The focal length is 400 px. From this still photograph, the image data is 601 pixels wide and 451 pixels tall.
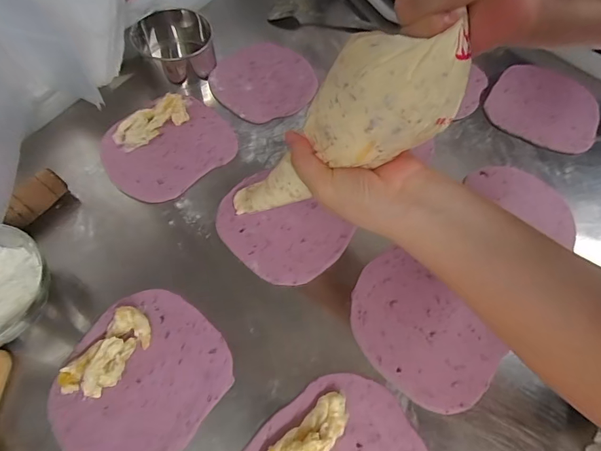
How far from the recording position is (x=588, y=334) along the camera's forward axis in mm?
224

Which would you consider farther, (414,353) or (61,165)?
(61,165)

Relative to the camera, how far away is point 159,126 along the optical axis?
1.530 ft

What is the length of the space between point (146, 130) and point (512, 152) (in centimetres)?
44.1

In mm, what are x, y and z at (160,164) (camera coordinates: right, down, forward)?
(-156, -67, 444)

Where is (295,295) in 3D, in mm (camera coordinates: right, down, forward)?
(-5, 68, 390)

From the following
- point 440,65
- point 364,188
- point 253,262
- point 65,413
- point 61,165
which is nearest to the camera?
point 440,65

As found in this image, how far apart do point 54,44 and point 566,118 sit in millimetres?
599

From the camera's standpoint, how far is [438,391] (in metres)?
0.346

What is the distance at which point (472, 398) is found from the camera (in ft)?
1.124

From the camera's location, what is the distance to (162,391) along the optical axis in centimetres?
33.2

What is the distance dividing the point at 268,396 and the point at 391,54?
27.7 cm

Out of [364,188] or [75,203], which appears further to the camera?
[75,203]

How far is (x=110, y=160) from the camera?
440mm

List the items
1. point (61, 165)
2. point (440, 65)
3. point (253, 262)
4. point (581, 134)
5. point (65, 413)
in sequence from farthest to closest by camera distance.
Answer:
point (581, 134)
point (61, 165)
point (253, 262)
point (65, 413)
point (440, 65)

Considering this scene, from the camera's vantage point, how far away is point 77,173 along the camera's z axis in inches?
17.13

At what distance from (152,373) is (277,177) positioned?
0.644ft

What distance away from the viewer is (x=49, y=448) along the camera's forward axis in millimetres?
311

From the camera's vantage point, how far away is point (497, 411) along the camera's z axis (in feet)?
1.132

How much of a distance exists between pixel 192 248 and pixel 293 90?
0.249 m

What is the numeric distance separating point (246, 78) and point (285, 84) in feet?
0.167

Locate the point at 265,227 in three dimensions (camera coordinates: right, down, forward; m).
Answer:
(-0.036, 0.002, 0.414)

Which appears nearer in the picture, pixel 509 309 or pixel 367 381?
pixel 509 309
